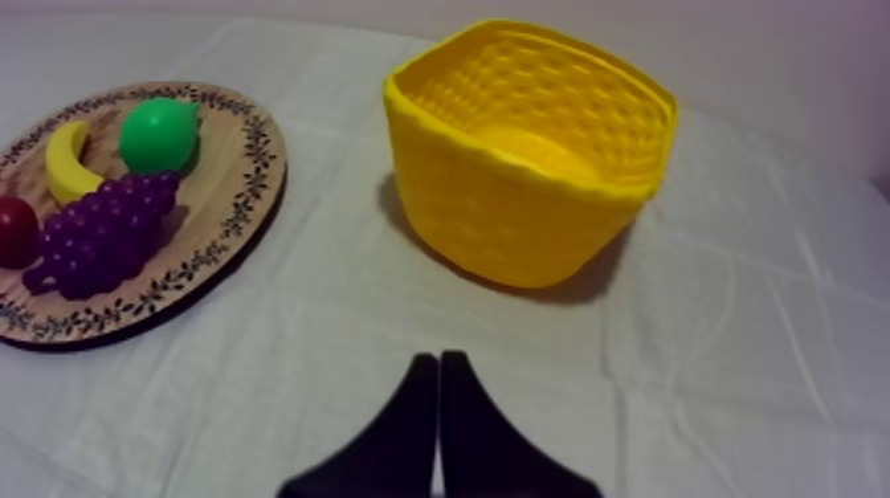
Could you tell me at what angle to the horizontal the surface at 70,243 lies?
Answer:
34 degrees
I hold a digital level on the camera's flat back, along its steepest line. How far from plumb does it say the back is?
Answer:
46 degrees
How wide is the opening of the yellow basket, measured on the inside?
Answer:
8.6 in
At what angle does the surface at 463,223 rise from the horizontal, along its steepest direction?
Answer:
84 degrees
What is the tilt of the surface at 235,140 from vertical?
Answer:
81 degrees
